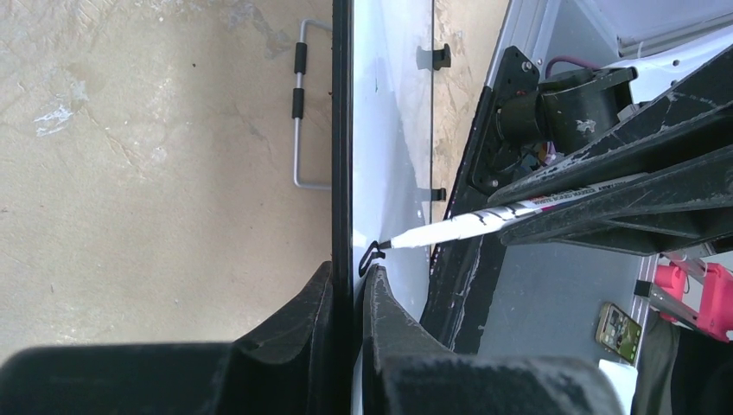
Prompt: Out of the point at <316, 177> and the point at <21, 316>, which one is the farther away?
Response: The point at <316, 177> is the farther one.

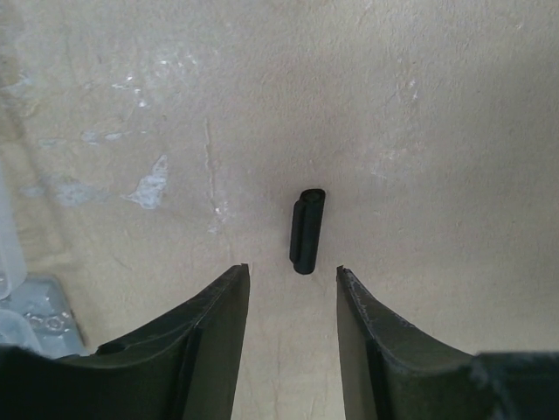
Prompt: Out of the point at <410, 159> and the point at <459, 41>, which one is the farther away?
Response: The point at <410, 159> is the farther one.

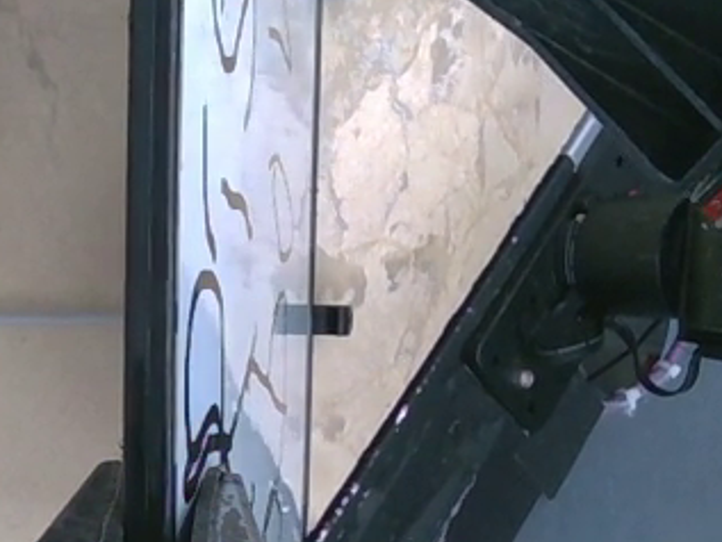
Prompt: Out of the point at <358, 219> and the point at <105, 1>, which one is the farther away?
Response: The point at <358, 219> is the farther one.

